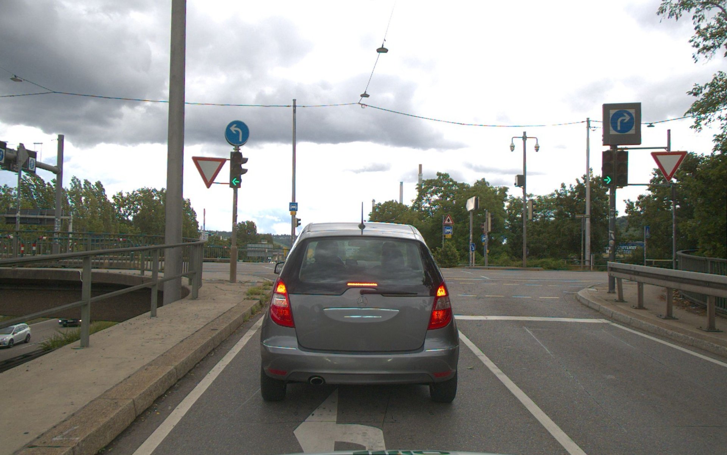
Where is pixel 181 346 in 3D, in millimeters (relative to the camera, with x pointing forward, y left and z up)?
(6845, 2109, -1305)

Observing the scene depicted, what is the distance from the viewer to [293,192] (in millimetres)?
46193

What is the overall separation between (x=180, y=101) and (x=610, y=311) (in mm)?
9171

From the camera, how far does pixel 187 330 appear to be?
7787 millimetres

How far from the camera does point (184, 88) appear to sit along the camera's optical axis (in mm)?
11603

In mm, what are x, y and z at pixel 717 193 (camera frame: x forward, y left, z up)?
(16589, -9453, 771)

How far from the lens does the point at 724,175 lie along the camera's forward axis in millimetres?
14300

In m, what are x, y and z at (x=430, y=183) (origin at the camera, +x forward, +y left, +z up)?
(75.92, -7.55, 4.76)

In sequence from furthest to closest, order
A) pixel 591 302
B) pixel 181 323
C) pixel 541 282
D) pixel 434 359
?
pixel 541 282 → pixel 591 302 → pixel 181 323 → pixel 434 359

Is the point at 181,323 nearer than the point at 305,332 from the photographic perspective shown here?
No

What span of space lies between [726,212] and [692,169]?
6.20ft

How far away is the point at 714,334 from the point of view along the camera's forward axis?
8823 mm

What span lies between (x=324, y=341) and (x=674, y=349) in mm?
5598

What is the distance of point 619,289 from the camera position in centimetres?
1633

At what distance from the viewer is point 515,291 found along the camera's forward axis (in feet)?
55.5

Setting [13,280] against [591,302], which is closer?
[591,302]

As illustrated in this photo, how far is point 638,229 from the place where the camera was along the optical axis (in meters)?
50.4

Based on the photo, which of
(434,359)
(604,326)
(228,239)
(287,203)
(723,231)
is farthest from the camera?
(287,203)

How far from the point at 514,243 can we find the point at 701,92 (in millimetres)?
36320

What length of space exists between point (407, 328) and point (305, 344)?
0.85m

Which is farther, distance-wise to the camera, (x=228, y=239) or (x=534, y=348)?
(x=228, y=239)

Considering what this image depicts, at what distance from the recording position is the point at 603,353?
25.9ft

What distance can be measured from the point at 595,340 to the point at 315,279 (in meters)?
5.35
